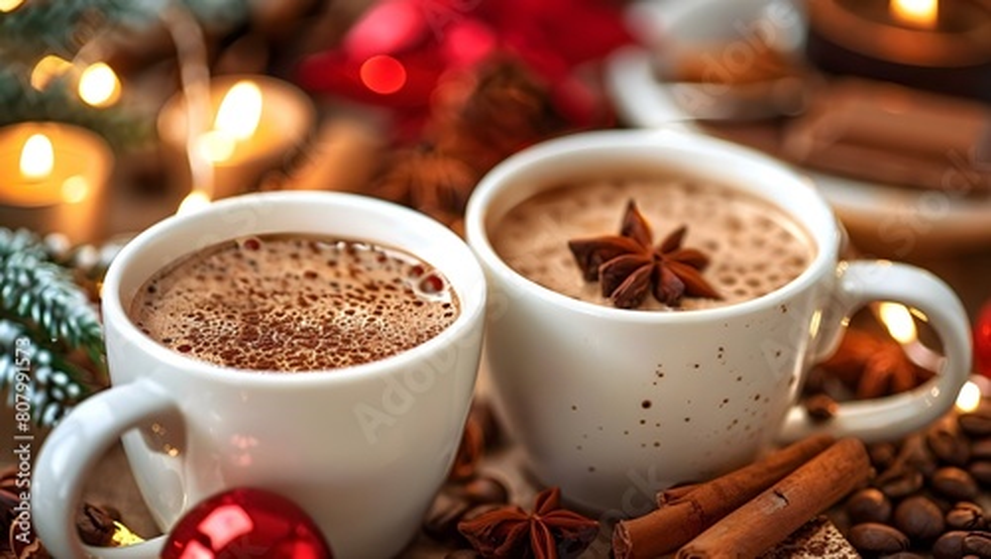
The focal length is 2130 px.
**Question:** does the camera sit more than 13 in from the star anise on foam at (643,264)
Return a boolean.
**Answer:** true

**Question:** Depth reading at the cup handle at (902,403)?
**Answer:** Depth: 19.2 in.

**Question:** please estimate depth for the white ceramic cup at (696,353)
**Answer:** Roughly 17.4 in from the viewpoint.

